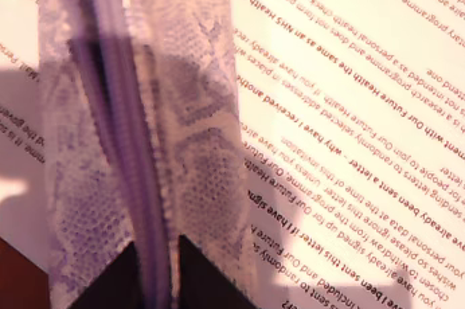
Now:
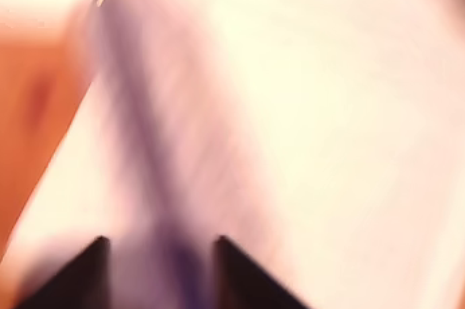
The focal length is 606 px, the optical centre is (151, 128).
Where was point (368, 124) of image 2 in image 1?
[458, 27]
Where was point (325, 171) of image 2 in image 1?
[375, 84]
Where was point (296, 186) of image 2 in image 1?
[326, 97]
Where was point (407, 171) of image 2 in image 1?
out of view
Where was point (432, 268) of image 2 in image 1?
out of view
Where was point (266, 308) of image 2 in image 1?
on the gripper
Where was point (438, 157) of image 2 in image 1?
out of view
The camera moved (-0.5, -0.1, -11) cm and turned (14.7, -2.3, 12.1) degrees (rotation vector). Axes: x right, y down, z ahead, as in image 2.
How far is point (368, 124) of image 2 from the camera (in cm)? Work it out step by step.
Same point in image 1: (458, 27)
Lens distortion: small
With the camera's turn undone = (458, 27) rotated by (-14.7, 2.3, -12.1) degrees = (470, 117)
Disparity in x = 470 - 368 = 102 px
Pixels from centre = 470 - 151 = 319 px
Depth = (focal length * move right - pixels from centre * move ahead) / disparity = (606 * (-0.5) - 319 * (-11)) / 102 = (-303 - (-3509)) / 102 = 3206 / 102 = 31.4 cm
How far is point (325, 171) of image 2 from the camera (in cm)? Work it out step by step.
Same point in image 1: (375, 84)
Lens distortion: small
With the camera's turn undone = (375, 84) rotated by (-14.7, 2.3, -12.1) degrees = (406, 190)
Disparity in x = 406 - 325 = 81 px
Pixels from centre = 406 - 151 = 255 px
Depth = (focal length * move right - pixels from centre * move ahead) / disparity = (606 * (-0.5) - 255 * (-11)) / 81 = (-303 - (-2805)) / 81 = 2502 / 81 = 30.9 cm
